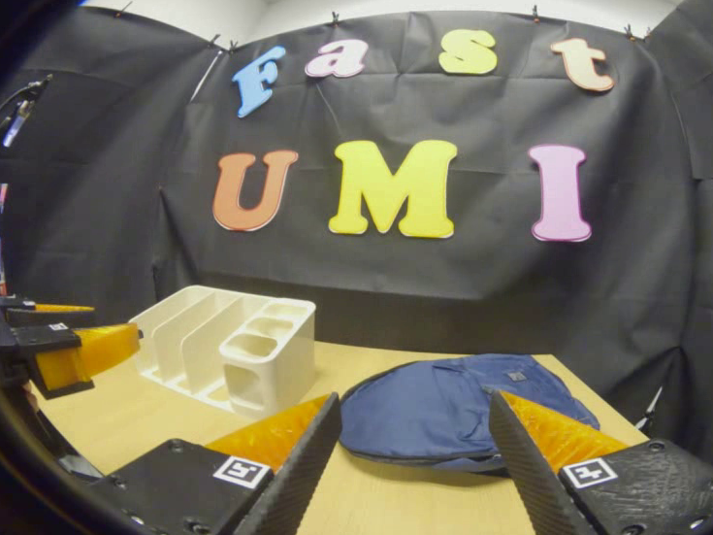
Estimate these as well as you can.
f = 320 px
In this image, the depth of the surface at <529, 376> is roughly 0.419 m.
Comparing the surface at <213, 399> with the surface at <424, 481>, the nearer to the camera is the surface at <424, 481>.
Looking at the surface at <221, 395> and the surface at <389, 434>, the camera sits closer to the surface at <389, 434>.
Along the camera's viewing axis, the surface at <469, 142> is 0.795 m out.
Measured from the camera, the surface at <172, 348> is 0.522 m away.
The direct distance between the surface at <172, 348> and the surface at <469, 142> works out to 0.921 m.
